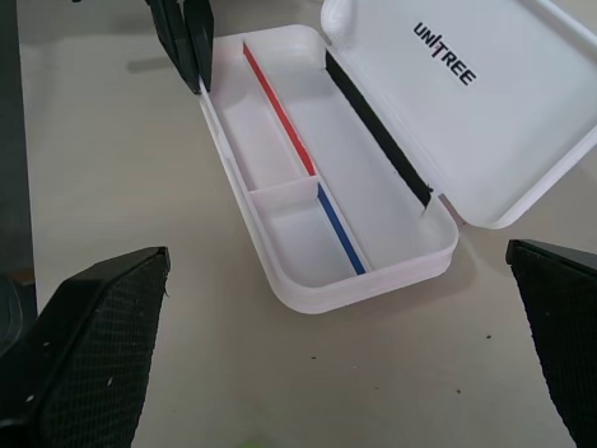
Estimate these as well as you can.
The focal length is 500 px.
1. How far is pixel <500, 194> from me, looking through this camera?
0.215m
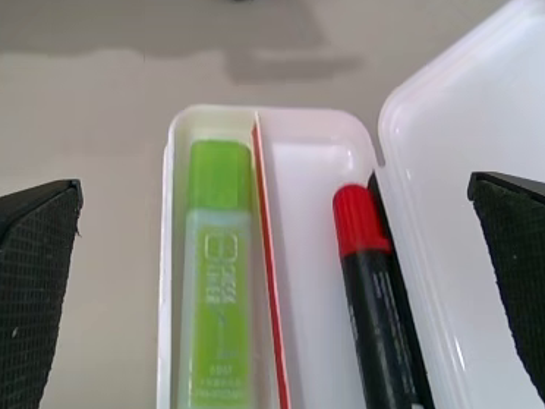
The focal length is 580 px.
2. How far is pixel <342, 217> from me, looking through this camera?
0.232m
